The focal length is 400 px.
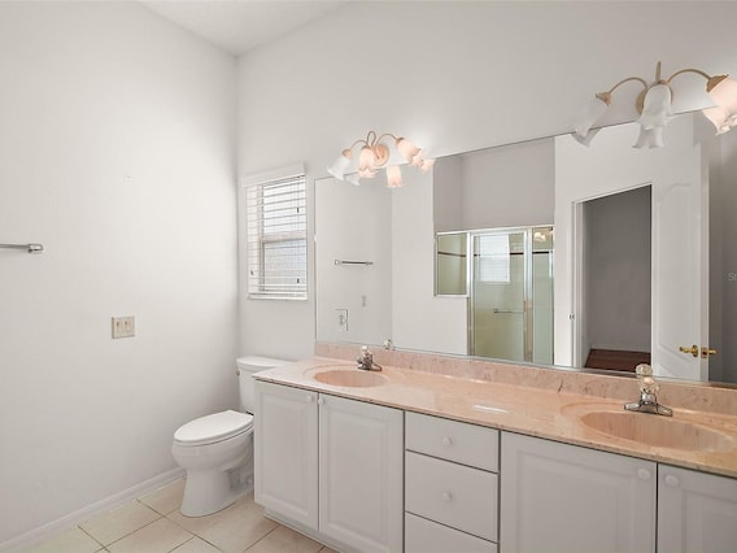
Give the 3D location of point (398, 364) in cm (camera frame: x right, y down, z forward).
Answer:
(16, 47, 217)

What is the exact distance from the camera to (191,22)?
2.48 meters

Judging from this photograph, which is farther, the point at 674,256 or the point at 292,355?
the point at 292,355

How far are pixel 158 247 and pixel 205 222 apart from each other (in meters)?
0.37

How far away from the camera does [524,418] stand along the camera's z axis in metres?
1.40

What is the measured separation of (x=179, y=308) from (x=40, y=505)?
1.17 m

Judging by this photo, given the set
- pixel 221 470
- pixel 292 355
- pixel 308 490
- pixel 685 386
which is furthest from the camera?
pixel 292 355

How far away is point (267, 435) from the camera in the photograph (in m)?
1.98

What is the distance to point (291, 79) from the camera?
102 inches

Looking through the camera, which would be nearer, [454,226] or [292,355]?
[454,226]

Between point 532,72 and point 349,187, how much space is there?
1087mm

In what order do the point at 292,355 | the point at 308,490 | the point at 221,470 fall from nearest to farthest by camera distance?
the point at 308,490, the point at 221,470, the point at 292,355

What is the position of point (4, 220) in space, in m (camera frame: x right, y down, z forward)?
(-1.69, -0.26, 1.82)

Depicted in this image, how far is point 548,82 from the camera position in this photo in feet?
5.78

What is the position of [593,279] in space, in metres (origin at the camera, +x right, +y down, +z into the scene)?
(0.93, 0.01, 1.68)

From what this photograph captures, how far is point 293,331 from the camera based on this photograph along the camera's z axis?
262cm

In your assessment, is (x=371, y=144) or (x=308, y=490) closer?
(x=308, y=490)

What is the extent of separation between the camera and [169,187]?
249 cm

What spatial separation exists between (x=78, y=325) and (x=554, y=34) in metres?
2.67

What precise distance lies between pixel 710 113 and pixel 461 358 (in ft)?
4.40

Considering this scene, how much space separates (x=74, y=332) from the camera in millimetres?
2053

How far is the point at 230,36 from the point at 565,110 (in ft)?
7.06

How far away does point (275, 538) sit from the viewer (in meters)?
1.95
